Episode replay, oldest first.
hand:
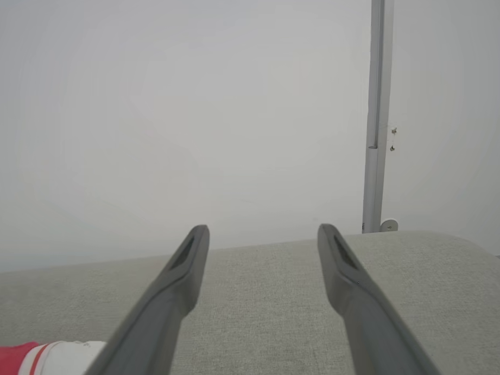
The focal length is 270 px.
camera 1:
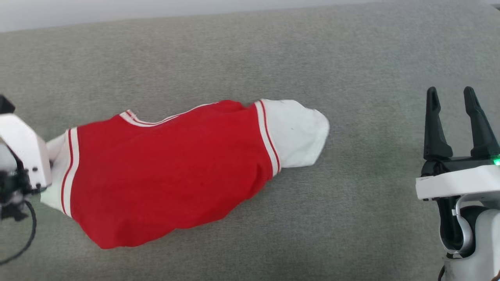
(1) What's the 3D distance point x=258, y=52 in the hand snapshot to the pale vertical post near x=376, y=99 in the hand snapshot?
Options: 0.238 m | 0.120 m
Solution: 0.238 m
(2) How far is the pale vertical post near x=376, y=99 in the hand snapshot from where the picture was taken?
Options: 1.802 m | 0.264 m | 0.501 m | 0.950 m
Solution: 0.501 m
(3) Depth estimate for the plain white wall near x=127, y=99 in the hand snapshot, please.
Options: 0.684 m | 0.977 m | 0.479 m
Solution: 0.479 m
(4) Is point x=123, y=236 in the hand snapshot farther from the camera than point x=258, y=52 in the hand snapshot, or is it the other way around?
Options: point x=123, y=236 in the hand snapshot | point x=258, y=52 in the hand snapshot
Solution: point x=123, y=236 in the hand snapshot
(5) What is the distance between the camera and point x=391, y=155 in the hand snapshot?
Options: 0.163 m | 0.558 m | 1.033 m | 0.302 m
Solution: 0.558 m
